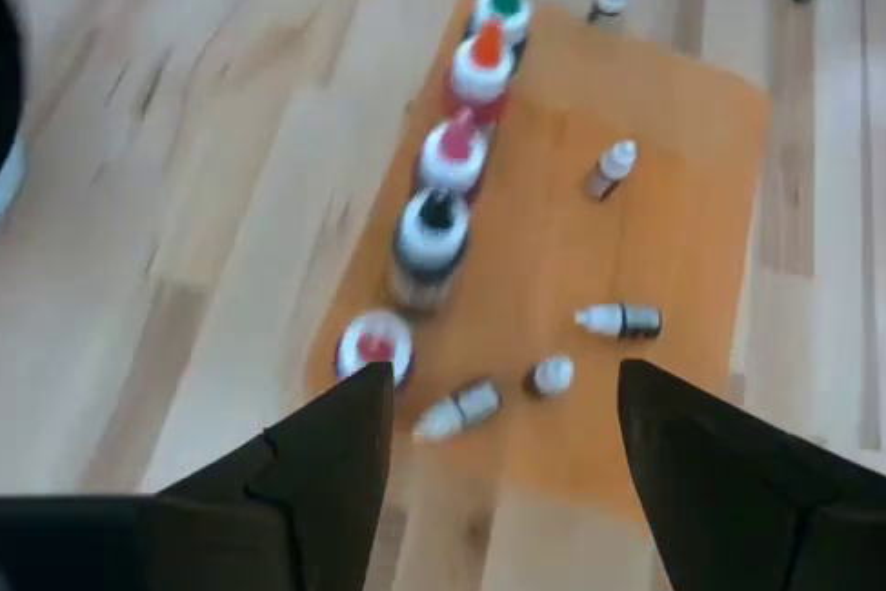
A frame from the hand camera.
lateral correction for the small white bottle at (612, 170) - Right.
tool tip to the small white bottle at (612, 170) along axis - 25.2 cm.
